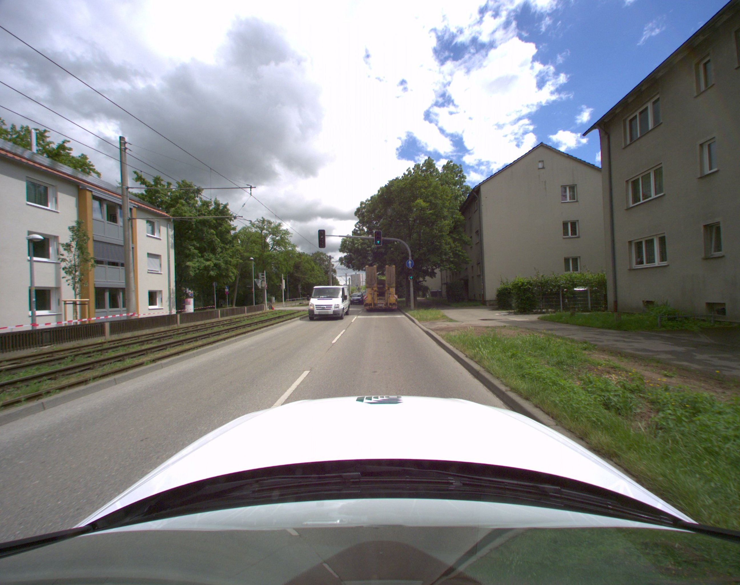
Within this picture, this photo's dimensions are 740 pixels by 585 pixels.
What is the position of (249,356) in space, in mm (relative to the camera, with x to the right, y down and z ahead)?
(-3105, 1601, 6871)

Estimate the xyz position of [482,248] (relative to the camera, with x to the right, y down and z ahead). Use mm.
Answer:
(8722, -3430, 22467)

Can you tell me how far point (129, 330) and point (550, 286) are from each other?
20909 mm

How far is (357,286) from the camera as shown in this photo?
3096 inches

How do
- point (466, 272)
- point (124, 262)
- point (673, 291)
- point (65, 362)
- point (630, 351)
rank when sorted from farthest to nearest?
point (466, 272) > point (124, 262) > point (673, 291) > point (65, 362) > point (630, 351)

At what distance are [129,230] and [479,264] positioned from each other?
24.1 metres

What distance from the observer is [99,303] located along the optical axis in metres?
17.7

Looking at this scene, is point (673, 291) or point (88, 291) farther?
point (88, 291)

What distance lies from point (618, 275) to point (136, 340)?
68.5 ft

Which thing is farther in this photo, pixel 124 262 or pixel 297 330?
pixel 124 262

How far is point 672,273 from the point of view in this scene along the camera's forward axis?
33.3 feet

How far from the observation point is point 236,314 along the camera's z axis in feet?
71.4

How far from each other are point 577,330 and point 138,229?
85.1 feet

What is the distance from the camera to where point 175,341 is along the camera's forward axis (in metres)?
10.7

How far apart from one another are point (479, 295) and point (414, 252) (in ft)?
24.2

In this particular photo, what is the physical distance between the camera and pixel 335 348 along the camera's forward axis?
7.67 metres

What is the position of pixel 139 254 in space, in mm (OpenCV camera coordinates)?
(-16492, -2468, 19349)

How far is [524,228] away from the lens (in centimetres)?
2163

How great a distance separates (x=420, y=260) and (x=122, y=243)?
1929cm

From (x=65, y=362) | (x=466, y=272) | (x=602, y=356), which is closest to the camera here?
(x=602, y=356)

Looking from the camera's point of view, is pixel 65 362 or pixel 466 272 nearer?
pixel 65 362

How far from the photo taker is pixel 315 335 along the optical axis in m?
10.0

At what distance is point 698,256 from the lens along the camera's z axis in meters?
9.22
